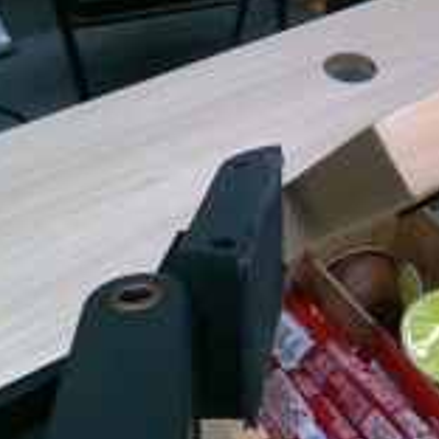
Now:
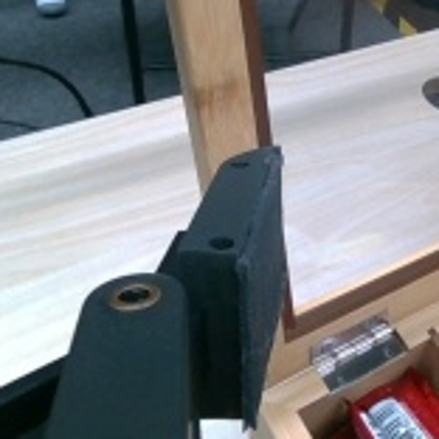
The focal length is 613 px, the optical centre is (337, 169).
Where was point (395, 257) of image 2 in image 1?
hidden
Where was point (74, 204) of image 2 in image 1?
[7, 199]
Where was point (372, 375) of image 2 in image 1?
hidden
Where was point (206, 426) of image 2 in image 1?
hidden
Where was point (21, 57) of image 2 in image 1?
out of view
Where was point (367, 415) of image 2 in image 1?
hidden
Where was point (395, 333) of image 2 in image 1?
hidden
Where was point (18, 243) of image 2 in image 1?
out of view
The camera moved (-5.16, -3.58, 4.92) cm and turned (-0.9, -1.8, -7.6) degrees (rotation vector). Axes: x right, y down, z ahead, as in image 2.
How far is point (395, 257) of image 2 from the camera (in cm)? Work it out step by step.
In image 1: hidden, so can't triangulate
Estimated depth ~ 25.9 cm
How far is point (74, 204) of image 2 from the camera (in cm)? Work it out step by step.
In image 1: (7, 199)
Lens distortion: small
Without the rotation = (7, 199) rotated by (0.9, 1.8, 7.6) degrees = (31, 147)
Disparity in y = 147 - 204 = -57 px
Pixels from centre = 147 - 169 = -22 px
Depth = (focal length * move down - pixels from centre * move ahead) / disparity = (613 * (-3.58) - (-22) * 4.92) / (-57) = (-2194.54 - (-108.24)) / (-57) = -2086.3 / (-57) = 36.6 cm
